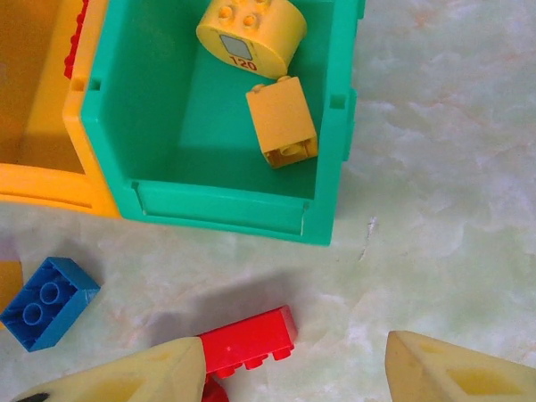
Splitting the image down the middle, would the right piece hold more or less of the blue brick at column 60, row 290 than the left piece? Less
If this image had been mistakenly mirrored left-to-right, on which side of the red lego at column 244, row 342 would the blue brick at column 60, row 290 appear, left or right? Right
